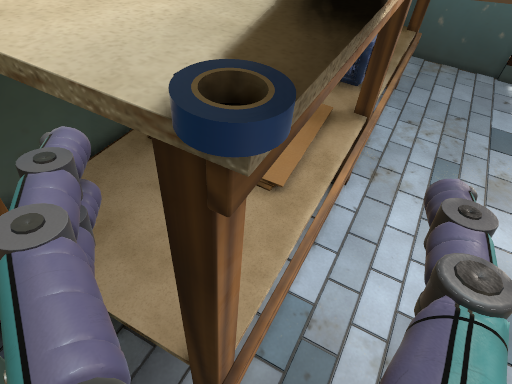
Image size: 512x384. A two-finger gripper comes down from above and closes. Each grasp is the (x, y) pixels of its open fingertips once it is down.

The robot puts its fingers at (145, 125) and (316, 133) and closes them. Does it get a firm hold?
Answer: Yes

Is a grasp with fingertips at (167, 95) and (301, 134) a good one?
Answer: Yes

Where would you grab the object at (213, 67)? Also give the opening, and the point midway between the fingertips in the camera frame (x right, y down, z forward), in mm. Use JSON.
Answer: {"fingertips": [[151, 108], [312, 115]], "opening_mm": 83, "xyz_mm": [-12, -41, 182]}

